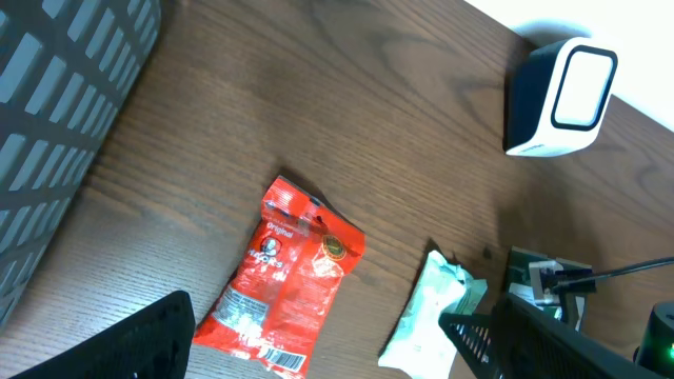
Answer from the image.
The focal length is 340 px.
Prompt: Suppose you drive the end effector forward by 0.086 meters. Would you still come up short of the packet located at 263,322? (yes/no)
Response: Yes.

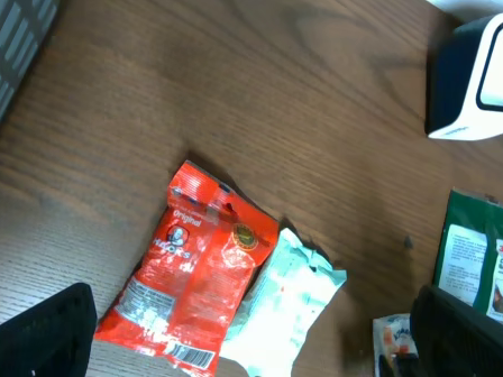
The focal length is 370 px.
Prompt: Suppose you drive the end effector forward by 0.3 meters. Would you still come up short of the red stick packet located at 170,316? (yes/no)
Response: No.

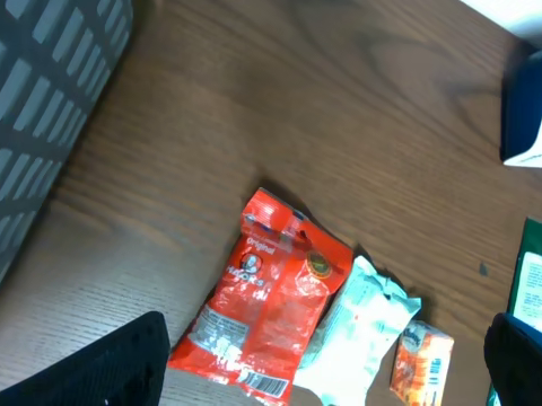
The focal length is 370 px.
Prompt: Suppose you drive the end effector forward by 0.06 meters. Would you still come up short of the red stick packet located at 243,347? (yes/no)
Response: Yes.

